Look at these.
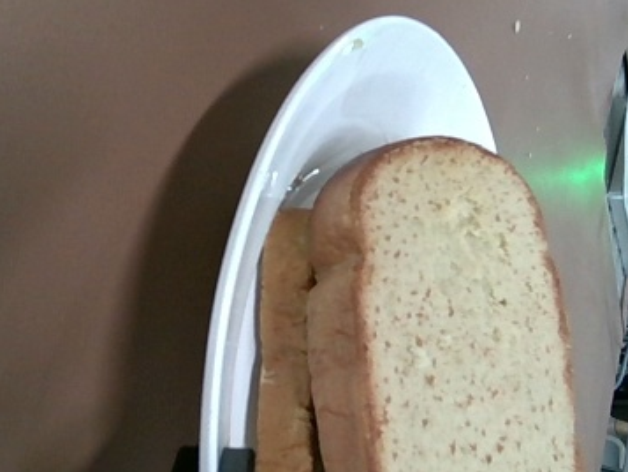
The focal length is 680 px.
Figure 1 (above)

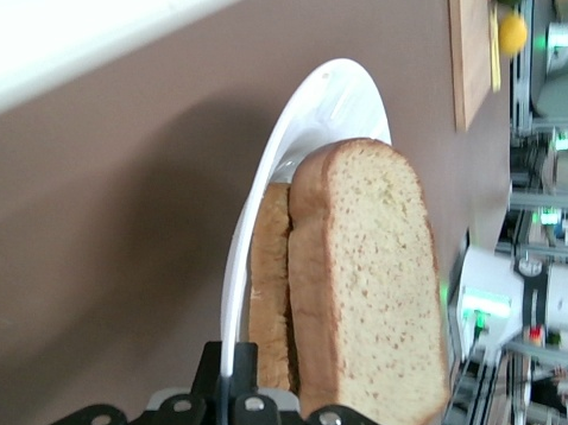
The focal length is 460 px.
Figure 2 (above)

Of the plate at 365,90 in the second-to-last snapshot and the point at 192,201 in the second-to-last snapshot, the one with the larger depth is the plate at 365,90 in the second-to-last snapshot.
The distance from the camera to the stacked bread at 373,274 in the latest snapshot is 20 cm.
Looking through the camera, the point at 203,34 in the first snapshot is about 18 cm away.
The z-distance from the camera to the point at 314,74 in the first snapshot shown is 16 cm.
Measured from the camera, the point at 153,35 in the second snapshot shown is 22 cm away.
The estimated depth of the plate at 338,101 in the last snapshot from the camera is 22 cm.
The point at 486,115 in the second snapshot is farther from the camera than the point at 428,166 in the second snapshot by 37 cm.
